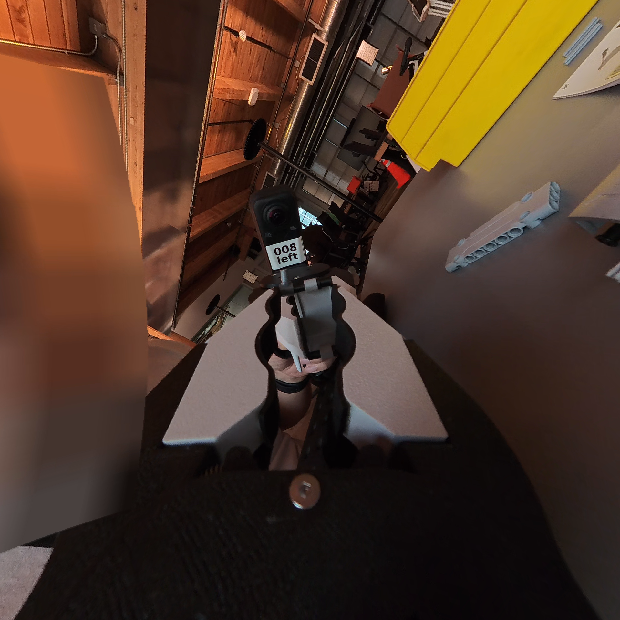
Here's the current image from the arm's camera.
### So which is further, the surface at (585, 174) or the surface at (266, 41)?
(A) the surface at (266, 41)
(B) the surface at (585, 174)
A

### depth from camera for the surface at (190, 400)
(A) 0.07m
(B) 0.11m
(C) 0.05m
A

### Let me know the depth of the surface at (248, 146).
(A) 2.58m
(B) 1.28m
A

### Give me the range from the camera to the surface at (581, 356).
(A) 0.17m
(B) 0.09m
B

### What's the distance from my viewpoint to the surface at (159, 37)?
(A) 1.03m
(B) 2.21m
B

